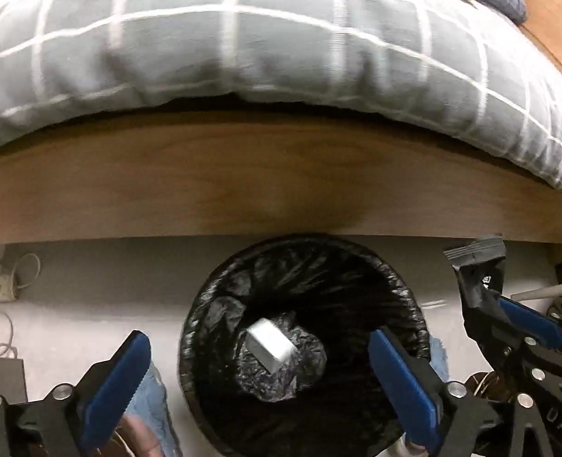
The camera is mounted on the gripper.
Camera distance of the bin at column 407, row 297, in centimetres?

Its depth is about 30 centimetres.

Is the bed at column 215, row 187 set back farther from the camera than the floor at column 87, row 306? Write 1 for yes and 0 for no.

0

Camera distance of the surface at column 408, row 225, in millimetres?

The camera is 315 millimetres from the surface at column 408, row 225.

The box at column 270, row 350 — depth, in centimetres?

That's 42 centimetres.

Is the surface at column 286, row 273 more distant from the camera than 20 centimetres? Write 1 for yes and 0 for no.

1

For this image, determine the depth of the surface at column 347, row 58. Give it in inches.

4 inches from the camera.

